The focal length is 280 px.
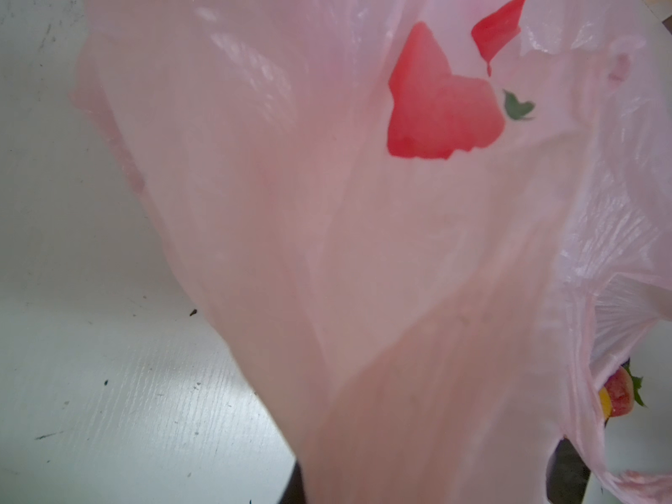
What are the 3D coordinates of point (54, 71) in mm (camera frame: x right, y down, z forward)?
(-166, -100, 165)

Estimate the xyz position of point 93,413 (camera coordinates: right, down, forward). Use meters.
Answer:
(-0.144, 0.089, 0.165)

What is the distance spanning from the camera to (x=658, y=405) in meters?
0.40

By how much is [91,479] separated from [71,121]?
0.651ft

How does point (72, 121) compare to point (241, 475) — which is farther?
point (241, 475)

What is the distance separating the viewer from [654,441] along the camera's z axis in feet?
1.30

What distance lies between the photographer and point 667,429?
411 millimetres

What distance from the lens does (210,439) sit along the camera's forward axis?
7.41 inches

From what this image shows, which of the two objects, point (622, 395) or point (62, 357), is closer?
point (62, 357)

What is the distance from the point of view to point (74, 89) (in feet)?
0.55

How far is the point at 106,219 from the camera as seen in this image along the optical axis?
0.563 ft

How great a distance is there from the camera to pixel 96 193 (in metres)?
0.17

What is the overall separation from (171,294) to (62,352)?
6.2 centimetres

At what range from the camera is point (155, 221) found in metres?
0.18

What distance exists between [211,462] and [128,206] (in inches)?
6.54

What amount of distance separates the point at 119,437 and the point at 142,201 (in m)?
0.14
